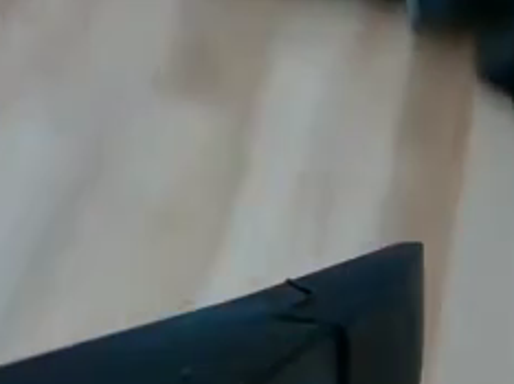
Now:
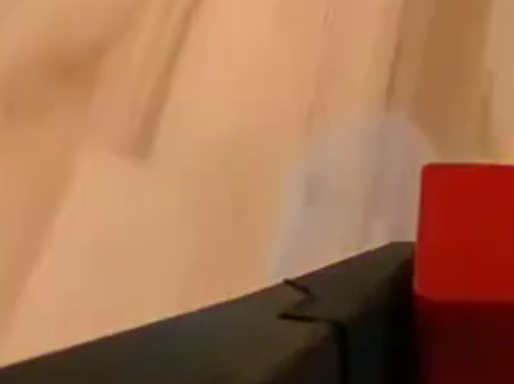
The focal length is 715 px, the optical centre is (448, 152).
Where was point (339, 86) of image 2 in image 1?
out of view
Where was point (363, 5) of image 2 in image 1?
hidden
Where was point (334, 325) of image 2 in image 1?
on the gripper
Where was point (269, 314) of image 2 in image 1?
on the gripper
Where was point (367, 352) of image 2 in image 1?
on the gripper
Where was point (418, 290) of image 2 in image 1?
on the gripper
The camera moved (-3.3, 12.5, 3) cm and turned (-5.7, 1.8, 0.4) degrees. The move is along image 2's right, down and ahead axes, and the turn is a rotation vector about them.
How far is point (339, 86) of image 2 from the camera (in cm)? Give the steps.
In image 1: out of view, so can't triangulate
Depth by eye ≈ 26.9 cm
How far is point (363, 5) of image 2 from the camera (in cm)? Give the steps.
In image 1: hidden, so can't triangulate
Depth by eye ≈ 28.9 cm
